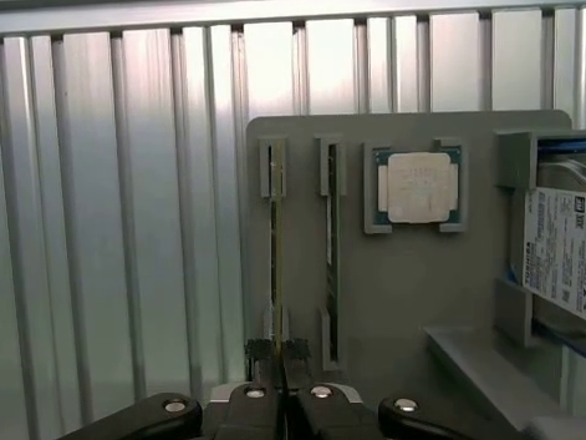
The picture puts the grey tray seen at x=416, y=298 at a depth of 33.1 cm.
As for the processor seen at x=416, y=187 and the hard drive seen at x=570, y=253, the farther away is the processor.
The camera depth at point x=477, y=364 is 28.7 cm.
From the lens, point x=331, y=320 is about 32.0 cm away.
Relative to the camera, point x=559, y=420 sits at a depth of 21.0 cm.
